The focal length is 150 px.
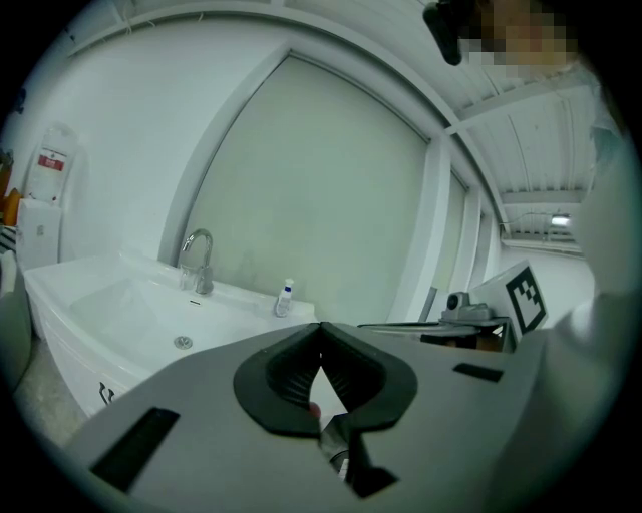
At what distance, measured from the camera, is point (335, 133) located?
833 millimetres

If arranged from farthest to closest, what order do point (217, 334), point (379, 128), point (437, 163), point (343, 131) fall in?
1. point (437, 163)
2. point (379, 128)
3. point (343, 131)
4. point (217, 334)

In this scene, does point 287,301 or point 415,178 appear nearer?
point 287,301

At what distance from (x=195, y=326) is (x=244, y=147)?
88.4 cm

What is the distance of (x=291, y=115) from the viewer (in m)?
0.73

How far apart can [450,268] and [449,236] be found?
38.2 cm

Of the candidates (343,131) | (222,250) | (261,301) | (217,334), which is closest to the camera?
(217,334)

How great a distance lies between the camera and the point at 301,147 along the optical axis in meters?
0.78

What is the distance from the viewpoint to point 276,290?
0.82 m

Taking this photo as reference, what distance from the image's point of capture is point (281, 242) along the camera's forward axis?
0.80 metres

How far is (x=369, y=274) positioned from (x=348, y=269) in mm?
184

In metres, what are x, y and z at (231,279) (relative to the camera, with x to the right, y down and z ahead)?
(-0.466, 0.133, 0.731)

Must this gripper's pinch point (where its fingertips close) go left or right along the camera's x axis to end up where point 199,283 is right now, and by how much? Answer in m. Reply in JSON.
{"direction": "left", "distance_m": 0.462}

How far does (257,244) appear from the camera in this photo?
0.76 metres

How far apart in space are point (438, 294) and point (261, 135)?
7.901 ft

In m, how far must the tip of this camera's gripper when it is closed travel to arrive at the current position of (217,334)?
0.58

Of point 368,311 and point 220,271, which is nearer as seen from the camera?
point 220,271

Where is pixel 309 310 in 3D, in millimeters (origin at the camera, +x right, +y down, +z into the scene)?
(-47, 270, 699)

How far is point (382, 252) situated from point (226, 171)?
1109mm

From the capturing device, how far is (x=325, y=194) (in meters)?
0.85

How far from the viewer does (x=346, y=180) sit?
0.89 meters

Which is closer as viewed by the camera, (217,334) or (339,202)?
(217,334)

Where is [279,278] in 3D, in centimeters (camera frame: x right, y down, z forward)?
(-22.1, 13.3, 81.6)

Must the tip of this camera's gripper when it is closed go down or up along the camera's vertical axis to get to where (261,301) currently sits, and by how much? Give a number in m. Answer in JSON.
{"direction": "down", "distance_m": 0.155}

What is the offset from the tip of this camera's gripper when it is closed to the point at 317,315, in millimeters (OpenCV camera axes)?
(-19, 336, 811)

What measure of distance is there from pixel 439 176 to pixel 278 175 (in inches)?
51.94

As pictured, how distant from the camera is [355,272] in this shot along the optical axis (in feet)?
3.22
